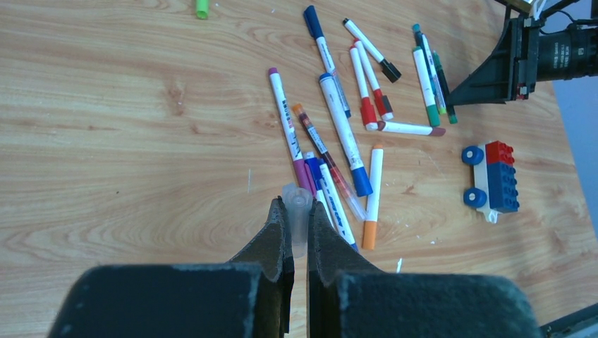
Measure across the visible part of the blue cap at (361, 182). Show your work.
Physical size ≈ 3.0 cm
Edge pixels: (357, 168), (365, 195)
Size in the image = √((365 - 357)² + (195 - 168)²) = 28 px
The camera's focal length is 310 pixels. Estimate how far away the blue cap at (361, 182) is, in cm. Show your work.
Distance from the camera = focal length · physical size / size in the image = 310 · 3.0 / 28 = 33.2 cm
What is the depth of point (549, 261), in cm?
49.9
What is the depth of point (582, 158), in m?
0.655
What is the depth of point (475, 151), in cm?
43.1
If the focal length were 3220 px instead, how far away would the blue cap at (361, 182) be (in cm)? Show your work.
Distance from the camera = focal length · physical size / size in the image = 3220 · 3.0 / 28 = 345.0 cm
